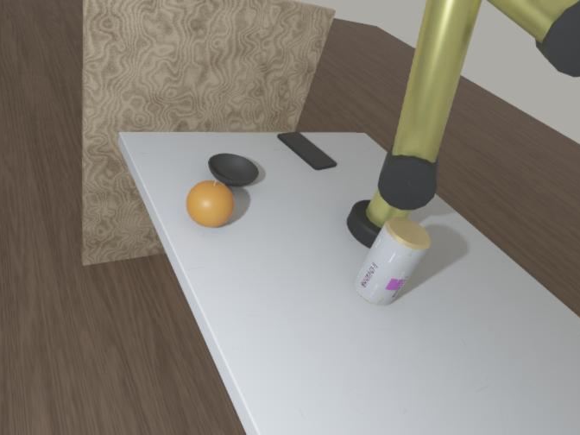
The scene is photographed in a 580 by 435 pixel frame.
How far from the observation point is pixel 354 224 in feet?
2.399

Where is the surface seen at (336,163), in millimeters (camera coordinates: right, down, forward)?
(101, -118, 923)

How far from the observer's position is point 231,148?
85.4 cm

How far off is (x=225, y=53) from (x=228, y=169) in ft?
1.564

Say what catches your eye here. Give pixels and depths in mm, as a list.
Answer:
- can (391, 260): 570 mm
- phone (306, 150): 930 mm
- bowl (232, 169): 785 mm

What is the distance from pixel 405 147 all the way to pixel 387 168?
41 mm

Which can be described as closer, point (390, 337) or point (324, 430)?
point (324, 430)

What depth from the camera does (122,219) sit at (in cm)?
129.1

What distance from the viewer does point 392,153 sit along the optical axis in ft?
2.241

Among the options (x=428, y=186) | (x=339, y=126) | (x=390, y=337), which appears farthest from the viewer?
(x=339, y=126)

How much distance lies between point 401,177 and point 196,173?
0.354 meters

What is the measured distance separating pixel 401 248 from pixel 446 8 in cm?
30.9

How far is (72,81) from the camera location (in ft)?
7.412

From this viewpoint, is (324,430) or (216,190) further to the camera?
(216,190)

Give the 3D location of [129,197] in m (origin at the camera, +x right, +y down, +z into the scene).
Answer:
(-0.484, -0.062, 1.249)

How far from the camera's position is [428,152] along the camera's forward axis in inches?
25.20

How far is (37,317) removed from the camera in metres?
1.147

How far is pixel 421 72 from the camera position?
0.588 m
